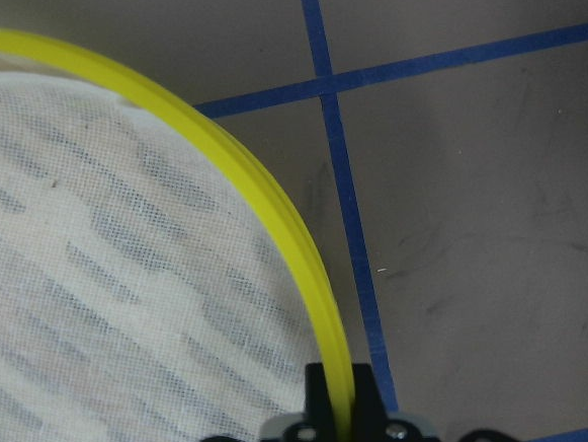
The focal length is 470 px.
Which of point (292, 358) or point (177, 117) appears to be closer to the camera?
point (177, 117)

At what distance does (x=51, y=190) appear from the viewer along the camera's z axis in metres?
0.172

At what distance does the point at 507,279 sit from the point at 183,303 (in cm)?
19.8

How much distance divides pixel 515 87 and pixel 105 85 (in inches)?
9.42

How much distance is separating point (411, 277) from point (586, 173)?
121mm

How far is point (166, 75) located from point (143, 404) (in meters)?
0.186

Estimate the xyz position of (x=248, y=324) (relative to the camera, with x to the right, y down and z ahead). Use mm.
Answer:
(-16, 37, 169)

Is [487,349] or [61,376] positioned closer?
[61,376]

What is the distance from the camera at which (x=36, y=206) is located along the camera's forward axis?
0.173 meters

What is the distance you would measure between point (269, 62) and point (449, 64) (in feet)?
0.350

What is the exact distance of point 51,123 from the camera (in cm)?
16.6

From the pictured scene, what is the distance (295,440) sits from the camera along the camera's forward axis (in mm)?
110

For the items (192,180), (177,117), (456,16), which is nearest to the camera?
(177,117)

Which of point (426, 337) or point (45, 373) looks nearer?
point (45, 373)

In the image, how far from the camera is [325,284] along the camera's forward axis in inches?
4.74

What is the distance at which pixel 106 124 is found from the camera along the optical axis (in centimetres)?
16.3

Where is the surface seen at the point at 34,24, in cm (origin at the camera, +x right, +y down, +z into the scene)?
(-15.4, -11.6, 27.9)

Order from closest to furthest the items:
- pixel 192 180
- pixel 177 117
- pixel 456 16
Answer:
pixel 177 117, pixel 192 180, pixel 456 16

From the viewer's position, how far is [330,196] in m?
0.278

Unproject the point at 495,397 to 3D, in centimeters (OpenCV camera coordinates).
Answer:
(12.2, 10.7, 28.0)

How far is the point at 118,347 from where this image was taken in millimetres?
178

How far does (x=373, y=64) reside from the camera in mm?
275

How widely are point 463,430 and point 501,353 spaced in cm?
5.2
